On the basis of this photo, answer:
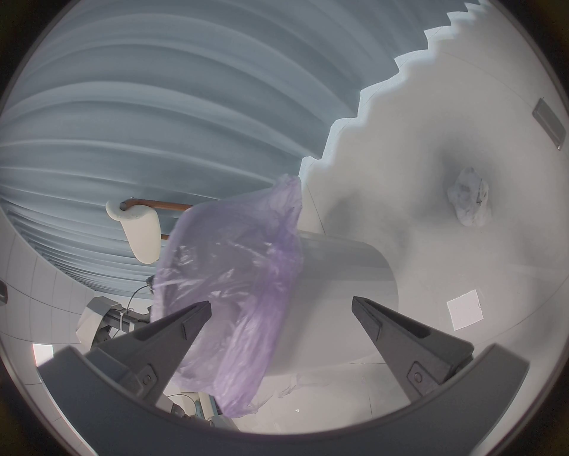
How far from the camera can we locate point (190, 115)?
1.265 feet

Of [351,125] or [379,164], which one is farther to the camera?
[351,125]

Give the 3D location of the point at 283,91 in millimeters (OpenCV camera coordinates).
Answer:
(-3, -460, 411)

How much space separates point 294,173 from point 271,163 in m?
0.127

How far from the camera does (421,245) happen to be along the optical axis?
0.286 meters

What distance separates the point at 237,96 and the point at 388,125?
0.472 meters

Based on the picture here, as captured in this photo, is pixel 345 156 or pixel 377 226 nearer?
pixel 377 226

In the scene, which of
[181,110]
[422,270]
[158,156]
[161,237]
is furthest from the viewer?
[161,237]

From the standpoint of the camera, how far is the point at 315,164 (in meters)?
0.641

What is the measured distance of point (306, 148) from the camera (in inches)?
20.99

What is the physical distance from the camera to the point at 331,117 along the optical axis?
1.646 ft

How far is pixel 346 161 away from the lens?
1.658ft

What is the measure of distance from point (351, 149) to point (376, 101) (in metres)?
0.211

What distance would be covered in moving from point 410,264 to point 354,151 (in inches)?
16.03

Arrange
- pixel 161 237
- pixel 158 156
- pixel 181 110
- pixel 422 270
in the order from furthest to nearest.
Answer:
pixel 161 237 → pixel 158 156 → pixel 181 110 → pixel 422 270

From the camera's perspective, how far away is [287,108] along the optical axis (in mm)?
447

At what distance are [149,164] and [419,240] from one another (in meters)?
0.924

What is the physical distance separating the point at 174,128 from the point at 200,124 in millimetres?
91

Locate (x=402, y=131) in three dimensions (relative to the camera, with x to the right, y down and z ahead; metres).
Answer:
(0.349, -0.284, 0.333)

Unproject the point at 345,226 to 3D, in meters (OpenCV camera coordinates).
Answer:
(0.199, -0.005, 0.479)

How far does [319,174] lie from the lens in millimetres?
613

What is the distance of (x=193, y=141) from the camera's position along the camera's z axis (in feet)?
1.435
